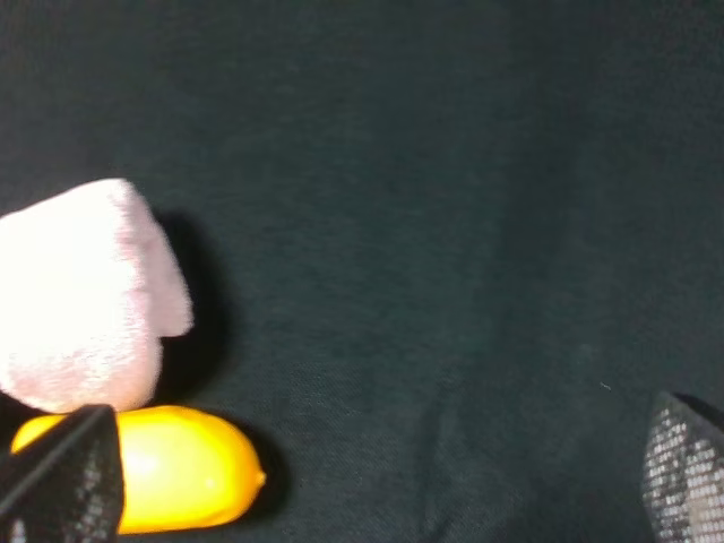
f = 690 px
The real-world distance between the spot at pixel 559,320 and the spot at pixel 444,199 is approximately 10 centimeters.
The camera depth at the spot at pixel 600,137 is 42 centimeters.
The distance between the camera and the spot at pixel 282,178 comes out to 40 centimeters.
